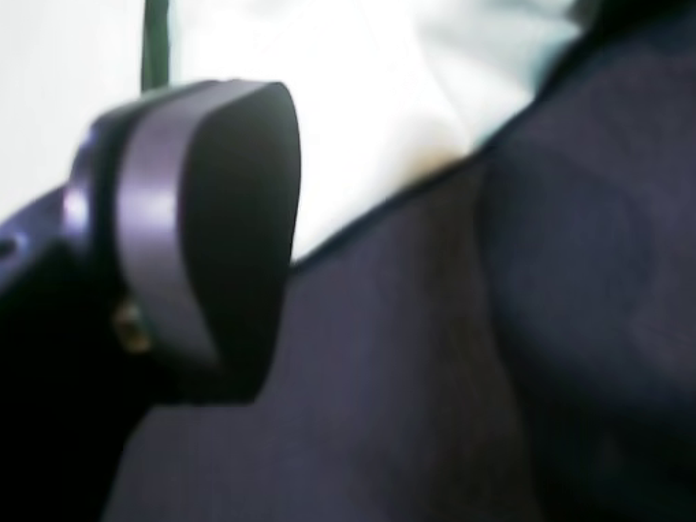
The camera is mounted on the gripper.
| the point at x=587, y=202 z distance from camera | 12.1cm. |
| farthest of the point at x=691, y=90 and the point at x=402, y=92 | The point at x=402, y=92. |
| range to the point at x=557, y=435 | 13.1cm. |
